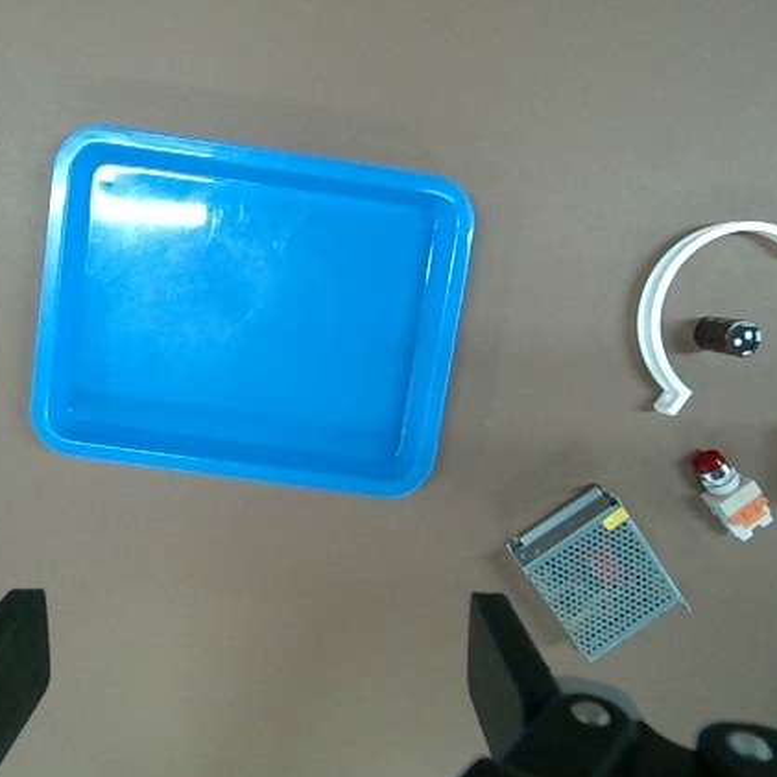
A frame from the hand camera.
Prompt: Quick check: fingertips to the blue tray at <250, 314>, along the approach axis, how far?
Options: 26.2 cm | 44.3 cm | 74.9 cm
Response: 44.3 cm

Prompt: Shift needed to aim at the blue tray at <250, 314>, excluding any forward motion?
Options: 3.5 cm left / 6.2 cm up | 3.5 cm right / 6.2 cm up | 3.5 cm right / 6.2 cm down | 3.5 cm left / 6.2 cm down
Response: 3.5 cm left / 6.2 cm up

